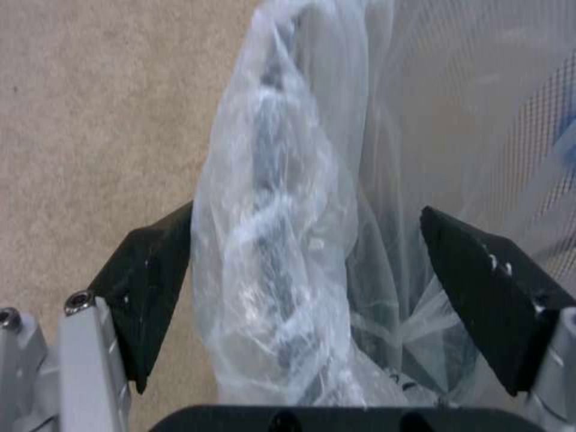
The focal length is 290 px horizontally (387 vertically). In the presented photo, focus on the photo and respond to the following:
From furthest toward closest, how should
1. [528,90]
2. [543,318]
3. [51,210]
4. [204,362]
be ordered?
[51,210] → [204,362] → [528,90] → [543,318]

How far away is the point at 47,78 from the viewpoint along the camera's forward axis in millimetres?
428

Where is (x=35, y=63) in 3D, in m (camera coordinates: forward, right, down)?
(0.438, -0.386, -0.178)

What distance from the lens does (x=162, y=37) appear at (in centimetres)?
44.3

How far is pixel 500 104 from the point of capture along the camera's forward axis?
0.613ft

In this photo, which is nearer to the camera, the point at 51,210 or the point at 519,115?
the point at 519,115

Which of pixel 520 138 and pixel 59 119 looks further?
pixel 59 119

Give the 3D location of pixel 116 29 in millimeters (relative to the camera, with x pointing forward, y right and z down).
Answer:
(453, -272, -223)

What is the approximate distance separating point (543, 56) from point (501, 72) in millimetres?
19

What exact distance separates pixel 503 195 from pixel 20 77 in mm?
614

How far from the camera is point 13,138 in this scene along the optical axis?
15.63 inches

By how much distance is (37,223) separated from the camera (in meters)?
0.36

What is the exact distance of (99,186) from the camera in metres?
0.37

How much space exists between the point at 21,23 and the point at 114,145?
266 mm

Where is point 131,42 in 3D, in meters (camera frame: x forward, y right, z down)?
(0.444, -0.242, -0.203)

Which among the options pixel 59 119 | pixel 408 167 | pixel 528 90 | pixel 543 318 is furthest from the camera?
pixel 59 119

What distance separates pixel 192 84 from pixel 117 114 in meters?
0.11

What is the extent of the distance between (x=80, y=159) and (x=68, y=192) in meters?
0.04

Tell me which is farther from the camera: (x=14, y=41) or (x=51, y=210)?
(x=14, y=41)

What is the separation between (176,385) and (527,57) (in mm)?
354

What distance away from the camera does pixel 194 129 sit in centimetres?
39.3

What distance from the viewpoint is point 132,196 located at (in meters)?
0.37

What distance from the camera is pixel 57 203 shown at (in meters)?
0.36
